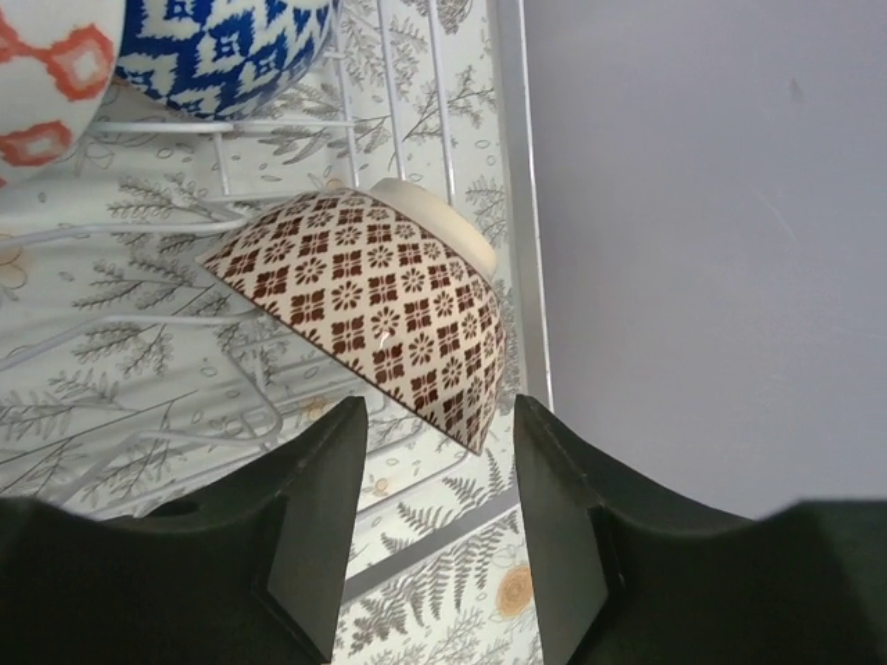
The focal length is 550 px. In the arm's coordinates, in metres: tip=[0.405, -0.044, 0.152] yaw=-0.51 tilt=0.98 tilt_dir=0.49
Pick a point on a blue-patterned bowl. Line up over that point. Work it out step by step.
Blue-patterned bowl: pixel (214, 58)
Going straight down, the gripper lands at: (439, 408)
Offset right in the picture: about -0.043 m
Offset up in the picture: about 0.097 m
Picture right, in the arm's axes = (cos(yaw), sin(yaw)) = (cos(-0.51), sin(-0.51)) = (0.873, -0.488)
Picture up, in the arm's axes = (-sin(yaw), cos(yaw)) = (0.488, 0.873)
Move = offset right * picture right + offset up * picture up = -0.043 * (0.873, -0.488) + 0.097 * (0.488, 0.873) = (0.010, 0.106) m
New position = tip + move = (0.405, -0.044) + (0.010, 0.106) = (0.415, 0.062) m
Length of the move = sqrt(0.010^2 + 0.106^2) = 0.106 m
Lined up to begin with (within 0.02 m)? 0.106 >= 0.02, so no
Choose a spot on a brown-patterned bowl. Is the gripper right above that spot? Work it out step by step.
Brown-patterned bowl: pixel (349, 269)
Going straight down, the gripper lands at: (439, 408)
Offset right in the picture: about -0.019 m
Offset up in the picture: about 0.038 m
Picture right, in the arm's axes = (cos(yaw), sin(yaw)) = (cos(-0.51), sin(-0.51)) = (0.873, -0.488)
Picture up, in the arm's axes = (-sin(yaw), cos(yaw)) = (0.488, 0.873)
Move = offset right * picture right + offset up * picture up = -0.019 * (0.873, -0.488) + 0.038 * (0.488, 0.873) = (0.002, 0.042) m
New position = tip + move = (0.405, -0.044) + (0.002, 0.042) = (0.407, -0.002) m
Length of the move = sqrt(0.002^2 + 0.042^2) = 0.042 m
Lined up (within 0.02 m)? 0.042 >= 0.02, so no
